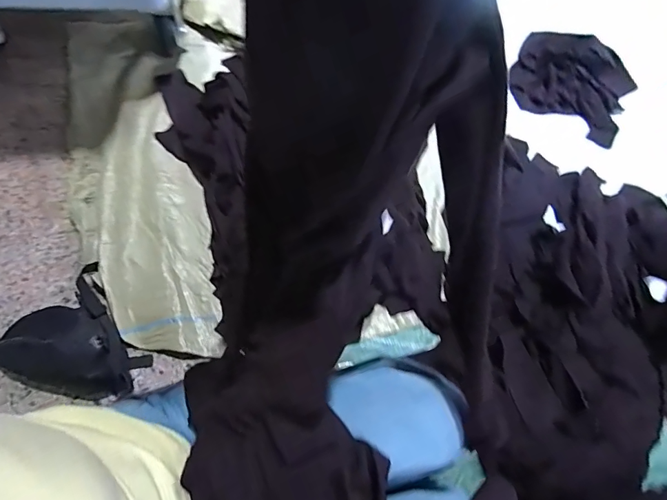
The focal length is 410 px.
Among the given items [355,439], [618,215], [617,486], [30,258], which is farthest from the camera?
[30,258]

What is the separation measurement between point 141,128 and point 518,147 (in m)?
1.00

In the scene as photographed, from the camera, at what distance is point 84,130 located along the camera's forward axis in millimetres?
1055

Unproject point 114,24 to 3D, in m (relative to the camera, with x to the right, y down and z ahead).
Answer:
(-0.641, -0.659, 1.200)

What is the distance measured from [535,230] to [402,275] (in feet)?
1.09

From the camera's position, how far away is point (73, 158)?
1029mm

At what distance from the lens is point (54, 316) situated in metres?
0.84

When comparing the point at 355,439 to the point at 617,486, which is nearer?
the point at 355,439

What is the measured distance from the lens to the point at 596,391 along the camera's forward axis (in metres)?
0.75

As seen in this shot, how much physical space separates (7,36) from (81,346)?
943 mm

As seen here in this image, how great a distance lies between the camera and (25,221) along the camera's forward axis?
97.3 cm

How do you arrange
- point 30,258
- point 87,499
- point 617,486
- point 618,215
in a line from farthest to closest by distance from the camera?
point 30,258 > point 618,215 > point 617,486 > point 87,499

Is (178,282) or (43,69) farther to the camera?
(43,69)

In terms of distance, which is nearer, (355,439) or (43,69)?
(355,439)

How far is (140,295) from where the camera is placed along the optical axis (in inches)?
35.22

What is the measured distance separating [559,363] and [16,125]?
1.37m

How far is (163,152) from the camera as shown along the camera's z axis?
1056mm

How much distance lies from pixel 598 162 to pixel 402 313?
2.305ft

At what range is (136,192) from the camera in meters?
1.02

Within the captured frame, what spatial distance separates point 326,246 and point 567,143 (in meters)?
1.06

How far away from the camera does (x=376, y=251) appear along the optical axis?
789 millimetres

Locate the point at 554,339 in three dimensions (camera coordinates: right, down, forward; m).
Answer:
(0.412, 0.166, 0.766)

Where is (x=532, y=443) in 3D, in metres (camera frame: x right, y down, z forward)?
(0.356, 0.345, 0.733)
